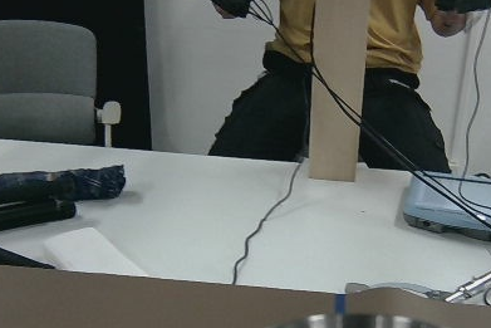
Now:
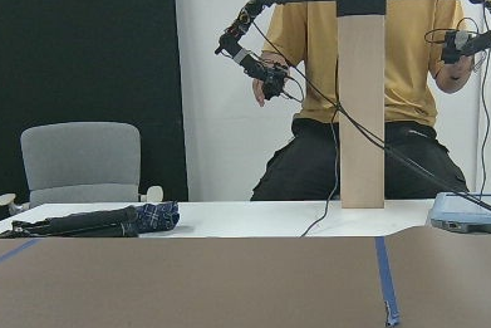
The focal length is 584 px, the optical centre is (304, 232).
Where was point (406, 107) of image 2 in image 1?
[389, 51]
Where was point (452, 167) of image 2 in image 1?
[432, 131]
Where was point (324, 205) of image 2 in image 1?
[290, 173]
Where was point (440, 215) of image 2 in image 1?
[413, 209]
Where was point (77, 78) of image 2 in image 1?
out of view
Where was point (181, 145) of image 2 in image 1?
[142, 56]
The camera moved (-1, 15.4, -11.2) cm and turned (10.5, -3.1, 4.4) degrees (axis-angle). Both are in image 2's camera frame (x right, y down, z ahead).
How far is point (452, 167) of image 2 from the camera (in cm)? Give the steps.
Match in image 1: (432, 131)
Lens distortion: small
Corrected for the turn = (432, 131) rotated by (-10.5, 3.1, -4.4) degrees = (459, 228)
Shift in y = 228 - 167 = 61 px
Pixels from centre = 228 - 232 = -4 px
Depth = (focal length × move down - pixels from centre × move ahead) / shift = (584 × 15.4 - (-4) × (-11.2)) / 61 = (8993.6 - 44.8) / 61 = 8948.8 / 61 = 146.7 cm
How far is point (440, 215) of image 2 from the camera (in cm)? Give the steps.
Match in image 1: (413, 209)
Lens distortion: small
Corrected for the turn = (413, 209) rotated by (-10.5, 3.1, -4.4) degrees = (449, 307)
Shift in y = 307 - 215 = 92 px
Pixels from centre = 307 - 232 = 75 px
Depth = (focal length × move down - pixels from centre × move ahead) / shift = (584 × 15.4 - 75 × (-11.2)) / 92 = (8993.6 - (-840)) / 92 = 9833.6 / 92 = 106.9 cm
